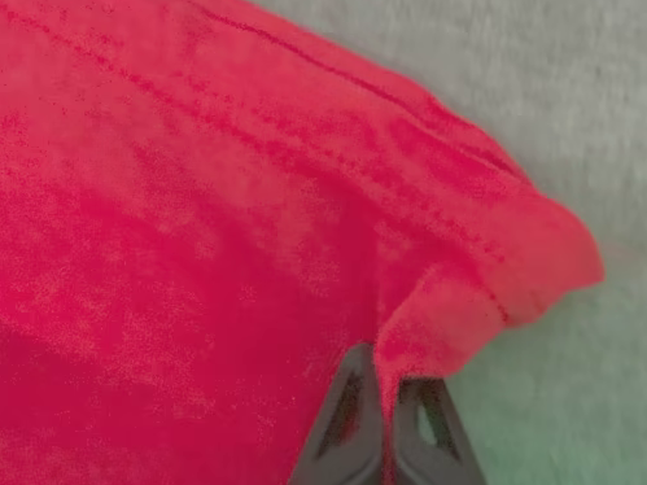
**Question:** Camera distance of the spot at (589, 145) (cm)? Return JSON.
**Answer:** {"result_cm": 12.0}

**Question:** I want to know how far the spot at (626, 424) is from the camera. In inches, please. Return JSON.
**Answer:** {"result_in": 4.3}

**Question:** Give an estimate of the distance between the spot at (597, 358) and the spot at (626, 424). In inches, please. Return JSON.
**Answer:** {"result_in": 0.5}

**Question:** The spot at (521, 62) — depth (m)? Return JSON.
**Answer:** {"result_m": 0.122}

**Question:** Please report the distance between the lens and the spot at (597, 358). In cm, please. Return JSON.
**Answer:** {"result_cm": 11.0}

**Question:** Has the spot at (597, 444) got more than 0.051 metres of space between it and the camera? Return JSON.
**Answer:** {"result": true}

